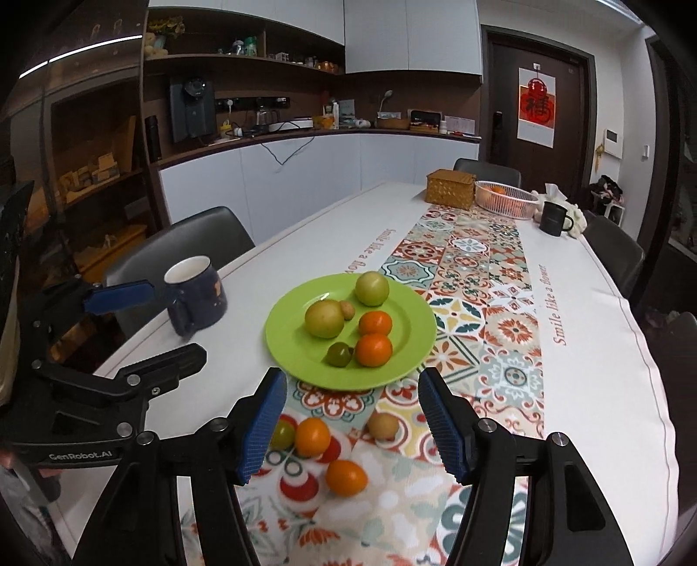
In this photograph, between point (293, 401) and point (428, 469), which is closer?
point (428, 469)

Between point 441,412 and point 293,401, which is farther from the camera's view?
point 293,401

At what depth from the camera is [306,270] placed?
1.610 ft

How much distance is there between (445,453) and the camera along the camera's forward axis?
78 millimetres

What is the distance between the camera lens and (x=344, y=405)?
0.265 meters

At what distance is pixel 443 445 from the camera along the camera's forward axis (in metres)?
0.081

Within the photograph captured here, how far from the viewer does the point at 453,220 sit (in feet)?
2.352

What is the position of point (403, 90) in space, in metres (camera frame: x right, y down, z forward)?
(0.413, -1.701, 1.664)

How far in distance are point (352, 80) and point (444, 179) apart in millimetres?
1813

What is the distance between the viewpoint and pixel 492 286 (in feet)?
1.441

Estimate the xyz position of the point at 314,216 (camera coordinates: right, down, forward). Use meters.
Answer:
(-0.111, -0.241, 0.747)

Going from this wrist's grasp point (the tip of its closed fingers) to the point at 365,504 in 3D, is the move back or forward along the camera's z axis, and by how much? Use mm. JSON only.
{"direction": "forward", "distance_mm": 50}

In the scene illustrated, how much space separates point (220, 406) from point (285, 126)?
138.8 cm

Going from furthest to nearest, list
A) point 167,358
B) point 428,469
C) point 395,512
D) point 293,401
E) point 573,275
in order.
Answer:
point 573,275, point 293,401, point 428,469, point 395,512, point 167,358

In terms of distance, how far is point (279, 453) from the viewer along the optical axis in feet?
0.717

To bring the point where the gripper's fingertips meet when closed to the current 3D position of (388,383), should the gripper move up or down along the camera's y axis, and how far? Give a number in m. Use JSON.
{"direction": "down", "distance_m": 0.048}

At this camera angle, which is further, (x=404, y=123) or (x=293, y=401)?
(x=404, y=123)

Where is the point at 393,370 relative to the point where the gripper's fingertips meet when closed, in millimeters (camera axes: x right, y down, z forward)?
(42, 39, 149)

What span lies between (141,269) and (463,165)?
139.8 centimetres

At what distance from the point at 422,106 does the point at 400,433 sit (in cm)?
227.9

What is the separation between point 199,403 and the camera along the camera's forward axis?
0.848ft

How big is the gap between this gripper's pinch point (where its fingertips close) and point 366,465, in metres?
0.139

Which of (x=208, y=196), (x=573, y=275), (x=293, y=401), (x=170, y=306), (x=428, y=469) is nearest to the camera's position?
(x=428, y=469)

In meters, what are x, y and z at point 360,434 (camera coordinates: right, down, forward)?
(0.008, 0.130, 0.236)

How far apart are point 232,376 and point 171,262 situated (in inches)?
12.71

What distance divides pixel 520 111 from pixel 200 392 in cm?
255.8

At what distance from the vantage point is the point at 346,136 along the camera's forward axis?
5.306 feet
